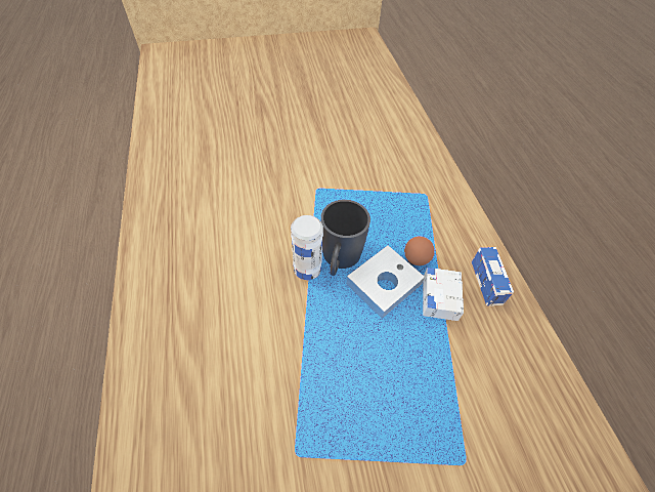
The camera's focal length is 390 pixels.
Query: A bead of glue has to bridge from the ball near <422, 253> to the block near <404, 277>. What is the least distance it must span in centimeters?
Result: 0.8
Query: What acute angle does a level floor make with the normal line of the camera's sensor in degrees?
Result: 54
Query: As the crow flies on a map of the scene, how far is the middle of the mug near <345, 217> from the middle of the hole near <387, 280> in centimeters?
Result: 11.4
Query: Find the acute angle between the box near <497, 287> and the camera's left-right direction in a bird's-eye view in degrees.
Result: 86
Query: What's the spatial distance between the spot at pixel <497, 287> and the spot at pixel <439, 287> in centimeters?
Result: 10.0
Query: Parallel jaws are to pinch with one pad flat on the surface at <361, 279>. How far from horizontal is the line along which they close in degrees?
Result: 89
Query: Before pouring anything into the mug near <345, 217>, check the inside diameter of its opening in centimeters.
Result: 7.9
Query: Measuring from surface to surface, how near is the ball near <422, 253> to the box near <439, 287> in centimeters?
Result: 1.2
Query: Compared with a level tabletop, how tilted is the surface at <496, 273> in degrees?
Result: 1
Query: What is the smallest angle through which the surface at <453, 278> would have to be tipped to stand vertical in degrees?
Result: 90
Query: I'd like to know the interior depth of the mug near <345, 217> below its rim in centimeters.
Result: 10.4
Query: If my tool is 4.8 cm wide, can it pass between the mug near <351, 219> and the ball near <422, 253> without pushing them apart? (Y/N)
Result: Y
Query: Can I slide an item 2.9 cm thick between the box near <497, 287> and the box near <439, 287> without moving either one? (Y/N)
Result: Y
